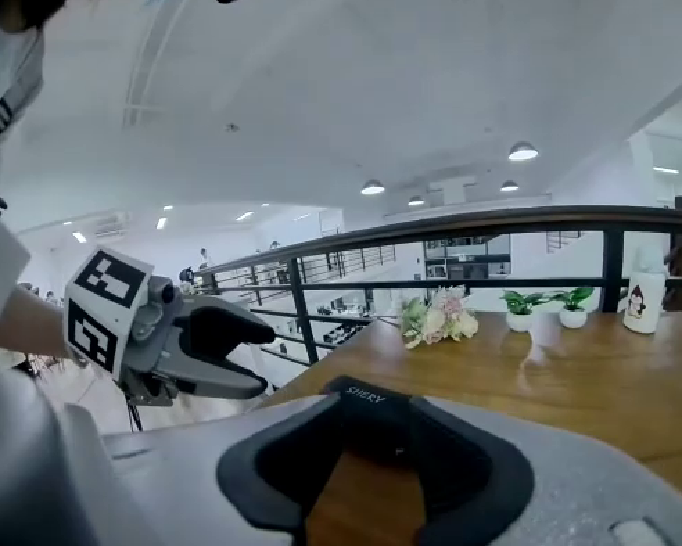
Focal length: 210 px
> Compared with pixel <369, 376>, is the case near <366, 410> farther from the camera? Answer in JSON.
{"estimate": false}
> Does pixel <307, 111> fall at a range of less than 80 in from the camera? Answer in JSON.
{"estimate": false}
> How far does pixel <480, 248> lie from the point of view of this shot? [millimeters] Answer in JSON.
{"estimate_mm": 5011}
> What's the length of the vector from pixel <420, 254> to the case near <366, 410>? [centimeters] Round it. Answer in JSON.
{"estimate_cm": 600}
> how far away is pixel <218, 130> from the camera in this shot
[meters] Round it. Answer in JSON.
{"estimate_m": 2.52}
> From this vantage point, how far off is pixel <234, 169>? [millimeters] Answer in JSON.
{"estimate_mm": 3137}
